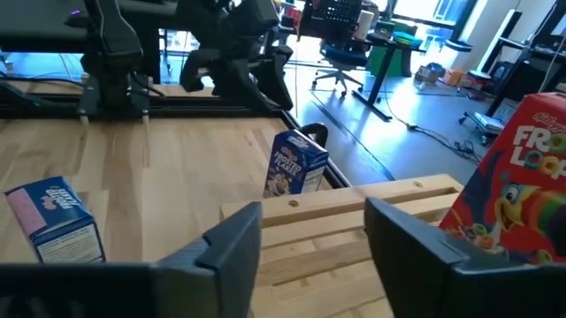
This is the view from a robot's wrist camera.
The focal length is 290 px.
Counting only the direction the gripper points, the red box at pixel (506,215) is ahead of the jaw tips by 0.060 m.
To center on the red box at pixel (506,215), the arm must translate right.
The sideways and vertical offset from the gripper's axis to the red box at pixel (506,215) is 0.127 m to the right and 0.041 m down.
